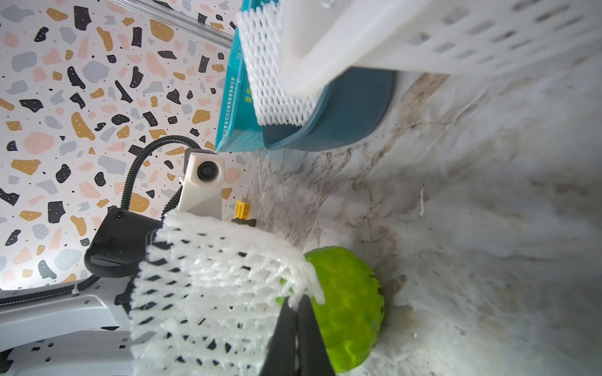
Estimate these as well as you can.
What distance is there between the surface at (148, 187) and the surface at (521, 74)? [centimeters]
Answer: 80.7
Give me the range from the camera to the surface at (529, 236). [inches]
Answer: 3.6
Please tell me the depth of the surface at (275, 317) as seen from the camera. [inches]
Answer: 4.1
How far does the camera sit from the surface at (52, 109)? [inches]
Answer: 22.4
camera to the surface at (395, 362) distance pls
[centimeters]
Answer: 13.7
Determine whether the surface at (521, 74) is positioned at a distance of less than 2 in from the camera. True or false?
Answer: false
